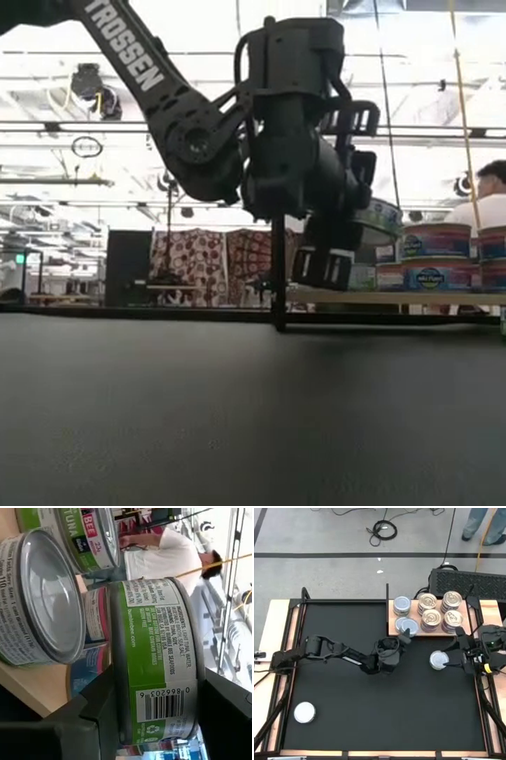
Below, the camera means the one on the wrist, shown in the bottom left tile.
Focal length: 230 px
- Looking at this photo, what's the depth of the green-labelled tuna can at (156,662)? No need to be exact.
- Its depth is about 8 cm.
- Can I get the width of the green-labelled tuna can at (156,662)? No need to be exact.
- About 3 cm.
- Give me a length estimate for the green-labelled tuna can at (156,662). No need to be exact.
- About 7 cm, I think.
